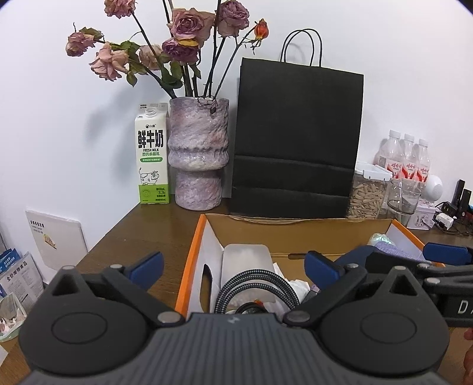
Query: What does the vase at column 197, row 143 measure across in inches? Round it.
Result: ~5 inches
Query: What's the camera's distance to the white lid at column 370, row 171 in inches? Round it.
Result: ~16 inches
